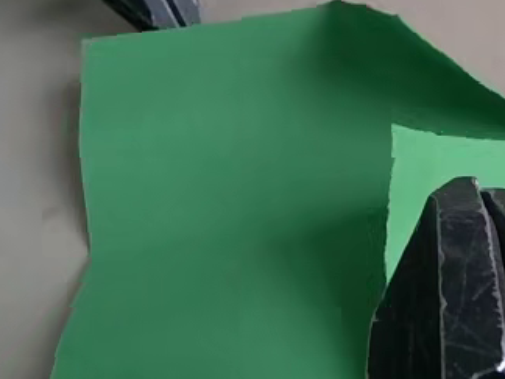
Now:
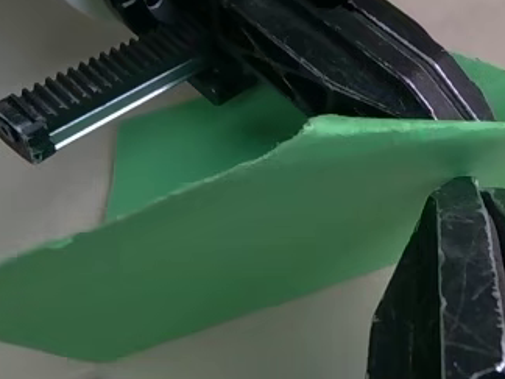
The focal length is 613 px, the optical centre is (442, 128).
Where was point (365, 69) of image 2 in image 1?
moved
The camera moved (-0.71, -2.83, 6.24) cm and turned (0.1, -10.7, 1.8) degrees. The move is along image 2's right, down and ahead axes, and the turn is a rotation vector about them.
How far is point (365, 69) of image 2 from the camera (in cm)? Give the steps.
In image 1: it moved, so can't triangulate
Estimated depth ≈ 12.5 cm
